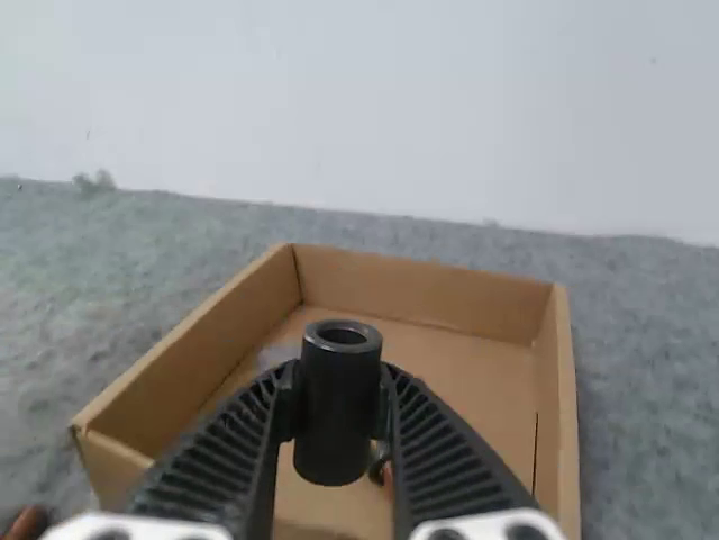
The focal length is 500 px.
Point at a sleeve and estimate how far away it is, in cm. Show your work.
Location: (338, 396)
Edge pixels: (331, 485), (343, 320)
Apparent span = √((343 − 331)² + (485 − 320)²) = 165 px
Physical span ≈ 3.7 cm
Distance from the camera = focal length × physical span ÷ apparent span = 500 × 3.7 ÷ 165 = 11.2 cm
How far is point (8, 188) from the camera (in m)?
0.472
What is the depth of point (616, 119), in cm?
33.9
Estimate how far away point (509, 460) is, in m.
0.198
